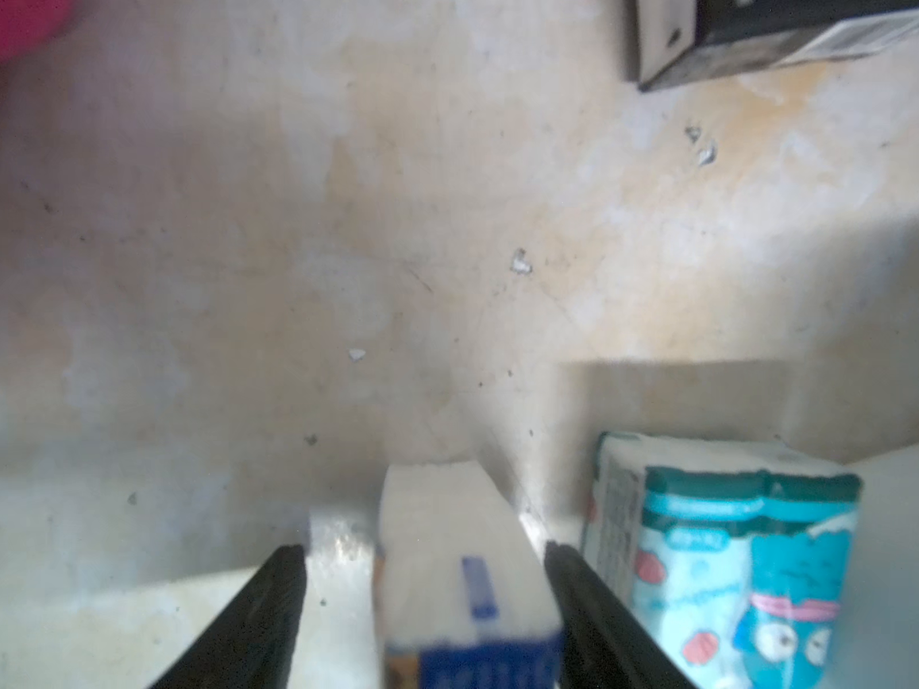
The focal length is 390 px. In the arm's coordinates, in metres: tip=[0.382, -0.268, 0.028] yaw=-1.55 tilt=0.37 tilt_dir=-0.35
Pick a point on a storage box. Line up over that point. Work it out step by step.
Storage box: at (699, 39)
Spot straight below the gripper: (427, 537)
Offset right in the picture ≈ 0.049 m
Offset up in the picture ≈ 0.107 m
Picture right, in the arm's axes = (cos(yaw), sin(yaw)) = (cos(-1.55), sin(-1.55)) = (0.021, -1.000)
Picture up, in the arm's axes = (-sin(yaw), cos(yaw)) = (1.000, 0.021)
Move = offset right · picture right + offset up · picture up = 0.049 · (0.021, -1.000) + 0.107 · (1.000, 0.021) = (0.108, -0.047) m
Goal = tip + move = (0.382, -0.268) + (0.108, -0.047) = (0.490, -0.315) m
Distance to move = √(0.108² + (-0.047)²) = 0.118 m
Lined up to begin with (within 0.02 m)? 0.118 ≥ 0.02, so no
